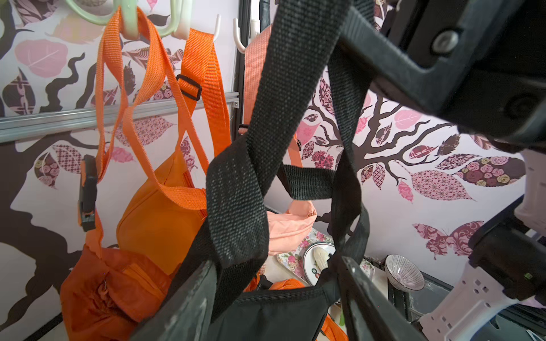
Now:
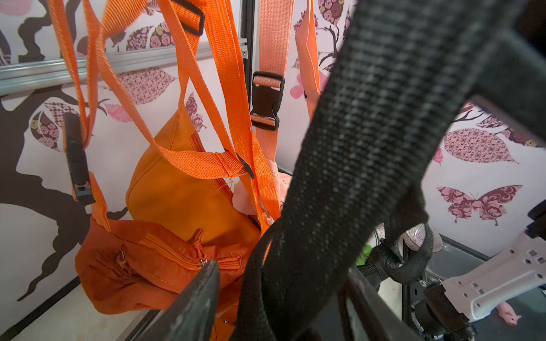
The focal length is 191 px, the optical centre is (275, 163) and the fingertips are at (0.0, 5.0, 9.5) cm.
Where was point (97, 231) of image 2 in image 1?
[88, 258]
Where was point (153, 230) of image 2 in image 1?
[138, 261]
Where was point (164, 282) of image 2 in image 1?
[141, 316]
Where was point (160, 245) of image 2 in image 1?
[143, 276]
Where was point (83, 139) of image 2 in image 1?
[98, 175]
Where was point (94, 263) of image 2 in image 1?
[78, 291]
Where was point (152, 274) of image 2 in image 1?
[131, 307]
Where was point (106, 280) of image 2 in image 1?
[85, 311]
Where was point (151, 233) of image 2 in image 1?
[137, 263]
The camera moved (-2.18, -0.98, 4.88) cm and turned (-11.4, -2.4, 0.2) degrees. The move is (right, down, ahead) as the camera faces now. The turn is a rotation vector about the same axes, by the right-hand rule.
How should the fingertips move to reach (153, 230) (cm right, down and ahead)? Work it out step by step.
Same point in image 1: (138, 261)
Lens distortion: small, but non-square pixels can throw off triangulation
Estimated depth ≈ 25.4 cm
Right of the camera ≈ -16.3 cm
Down from the camera ≈ 8.4 cm
Offset = (right, down, depth) - fingertips = (-16.3, 8.4, 25.4) - (0.0, 5.0, 9.5) = (-16.3, 3.4, 15.9) cm
If I closed now, would that point be between the fingertips? no
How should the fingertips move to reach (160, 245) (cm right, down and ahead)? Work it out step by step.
Same point in image 1: (143, 276)
Lens distortion: small, but non-square pixels can throw off triangulation
Estimated depth ≈ 26.6 cm
Right of the camera ≈ -16.0 cm
Down from the camera ≈ 10.7 cm
Offset = (right, down, depth) - fingertips = (-16.0, 10.7, 26.6) - (0.0, 5.0, 9.5) = (-16.0, 5.7, 17.1) cm
If I closed now, would that point be between the fingertips? no
